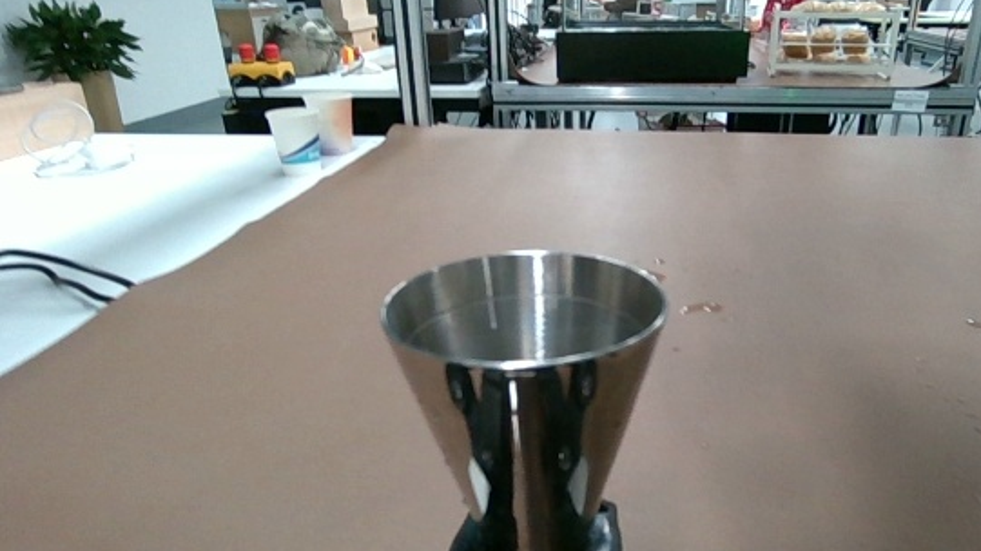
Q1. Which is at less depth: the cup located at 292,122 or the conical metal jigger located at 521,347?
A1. conical metal jigger

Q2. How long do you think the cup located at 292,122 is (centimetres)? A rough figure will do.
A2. 9

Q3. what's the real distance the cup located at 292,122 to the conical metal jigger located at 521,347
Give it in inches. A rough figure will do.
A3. 37

